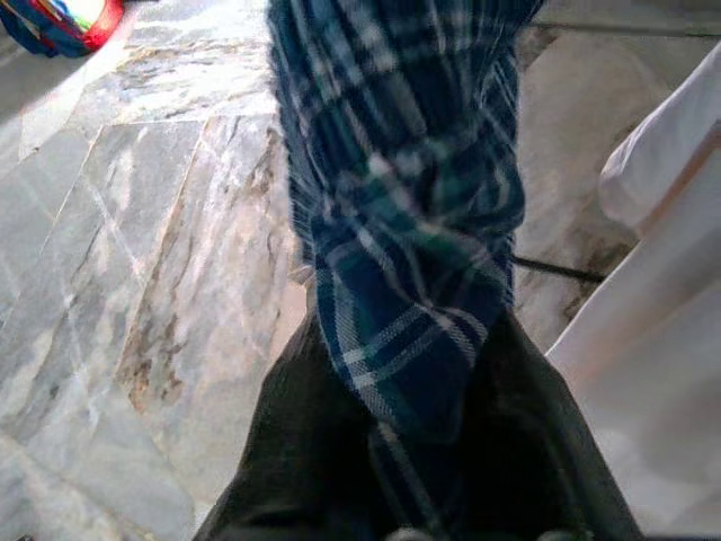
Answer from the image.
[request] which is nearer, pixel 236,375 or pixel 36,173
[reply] Pixel 236,375.
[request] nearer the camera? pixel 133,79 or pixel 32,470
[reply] Pixel 32,470.
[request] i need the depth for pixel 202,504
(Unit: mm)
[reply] 768 mm.
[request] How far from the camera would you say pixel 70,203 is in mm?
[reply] 1119 mm.
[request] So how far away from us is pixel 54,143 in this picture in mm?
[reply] 1229 mm.
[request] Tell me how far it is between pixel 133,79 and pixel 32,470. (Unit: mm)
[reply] 1010 mm.
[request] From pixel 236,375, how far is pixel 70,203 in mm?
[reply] 659 mm.
